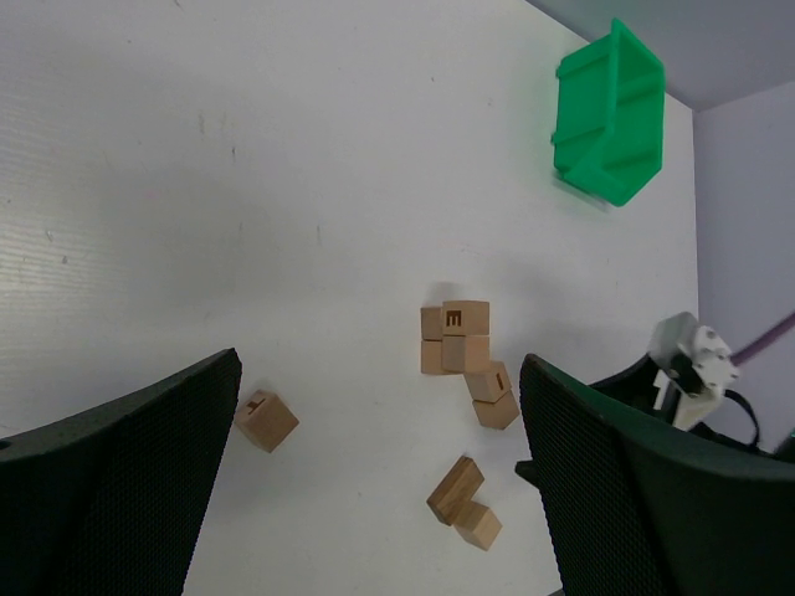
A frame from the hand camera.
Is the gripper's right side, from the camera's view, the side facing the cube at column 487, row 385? yes
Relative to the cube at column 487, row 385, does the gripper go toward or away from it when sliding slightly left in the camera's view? away from
